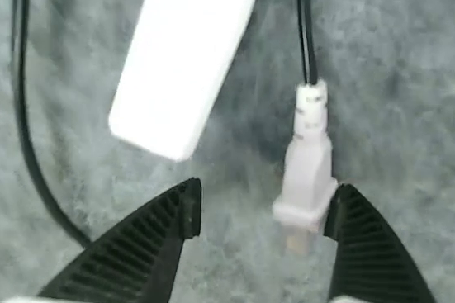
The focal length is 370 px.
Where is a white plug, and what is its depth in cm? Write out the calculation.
Location: (309, 183)
Endpoints: (284, 160), (331, 170)
Apparent size = sqrt((331 - 284)^2 + (170 - 160)^2) = 48 px
Actual size ≈ 1.6 cm
Distance from the camera = focal length * actual size / apparent size = 370 * 1.6 / 48 = 12.3 cm
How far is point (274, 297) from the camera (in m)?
0.15
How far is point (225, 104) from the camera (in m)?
0.12
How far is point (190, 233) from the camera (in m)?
0.12
